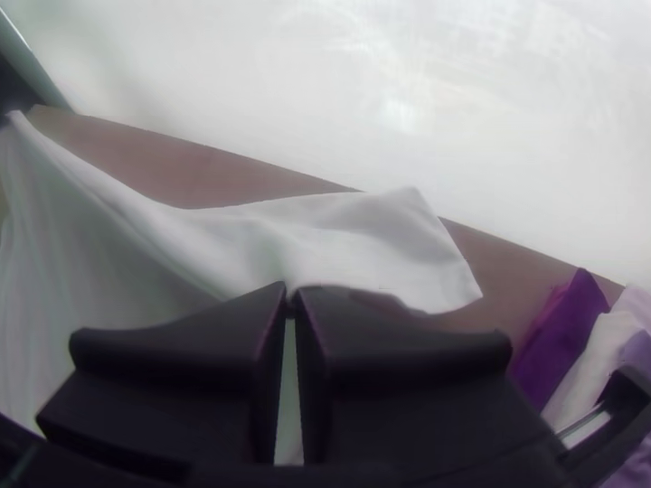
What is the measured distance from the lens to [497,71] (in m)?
0.28

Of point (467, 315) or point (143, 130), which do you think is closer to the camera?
point (467, 315)

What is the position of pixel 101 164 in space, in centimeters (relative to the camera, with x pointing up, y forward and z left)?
(9.6, 31.6, 28.8)

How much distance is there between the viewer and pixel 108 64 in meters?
0.51

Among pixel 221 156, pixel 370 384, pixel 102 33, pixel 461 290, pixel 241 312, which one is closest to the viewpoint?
pixel 370 384

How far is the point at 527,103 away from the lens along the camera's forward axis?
0.29 meters

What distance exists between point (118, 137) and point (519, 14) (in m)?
0.52

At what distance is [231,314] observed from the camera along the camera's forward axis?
0.210 feet

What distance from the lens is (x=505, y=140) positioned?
34.3 centimetres

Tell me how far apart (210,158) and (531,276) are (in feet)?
1.08

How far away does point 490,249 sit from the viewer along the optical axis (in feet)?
0.79

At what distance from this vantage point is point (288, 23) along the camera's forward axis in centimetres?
33.4

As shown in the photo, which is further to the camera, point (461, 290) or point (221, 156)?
point (221, 156)

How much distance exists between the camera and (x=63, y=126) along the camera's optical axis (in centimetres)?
36.2

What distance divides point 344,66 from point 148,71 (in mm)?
437

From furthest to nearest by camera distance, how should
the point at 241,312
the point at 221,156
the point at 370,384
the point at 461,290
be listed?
1. the point at 221,156
2. the point at 461,290
3. the point at 241,312
4. the point at 370,384

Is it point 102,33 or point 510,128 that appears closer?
point 510,128

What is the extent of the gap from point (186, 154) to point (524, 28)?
405 millimetres

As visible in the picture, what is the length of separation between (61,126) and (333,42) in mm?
479

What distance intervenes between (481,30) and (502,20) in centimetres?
3.0

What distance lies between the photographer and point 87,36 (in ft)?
1.43

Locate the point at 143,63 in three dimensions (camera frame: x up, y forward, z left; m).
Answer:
(0.368, 0.481, 0.374)

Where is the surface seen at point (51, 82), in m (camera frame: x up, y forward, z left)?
(0.550, 0.663, 0.974)
